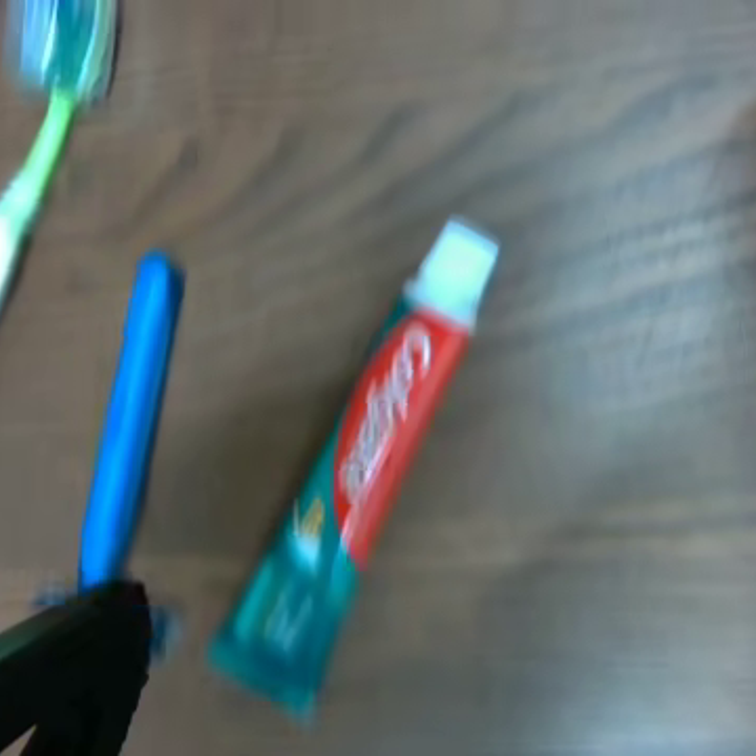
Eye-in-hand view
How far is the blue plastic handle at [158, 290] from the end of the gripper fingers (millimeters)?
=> ~140 millimeters
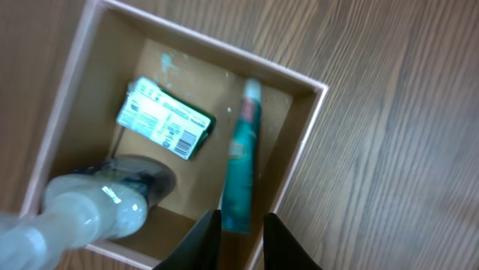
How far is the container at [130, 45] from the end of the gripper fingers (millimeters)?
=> ~220 millimeters
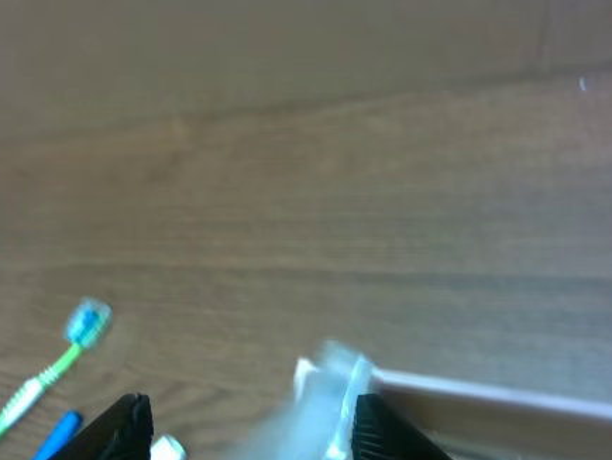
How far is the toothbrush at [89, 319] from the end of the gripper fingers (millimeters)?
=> ~283 millimeters
